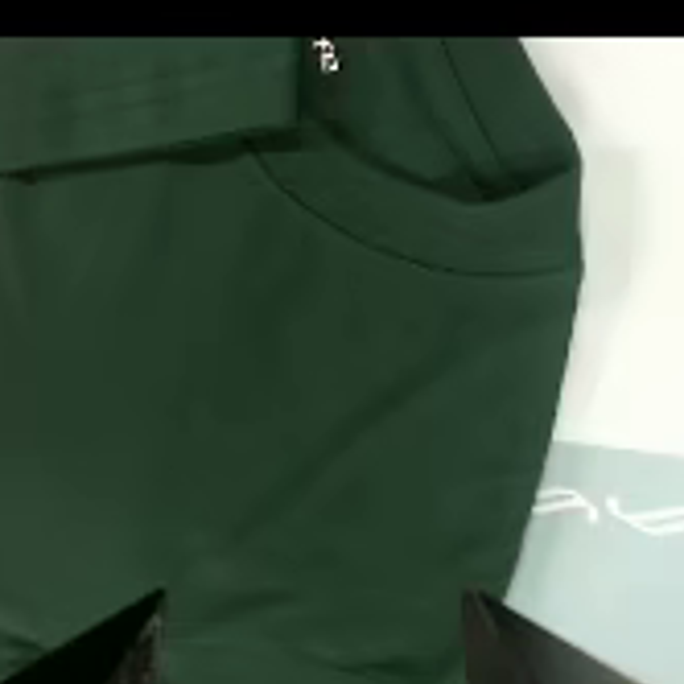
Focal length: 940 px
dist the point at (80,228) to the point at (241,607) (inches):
5.9
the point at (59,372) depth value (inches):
14.3
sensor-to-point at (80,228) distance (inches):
13.3
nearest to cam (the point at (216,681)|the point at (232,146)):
point at (232,146)
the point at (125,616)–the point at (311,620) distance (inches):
6.7
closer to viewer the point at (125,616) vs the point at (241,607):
point at (125,616)
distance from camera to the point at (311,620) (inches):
13.1
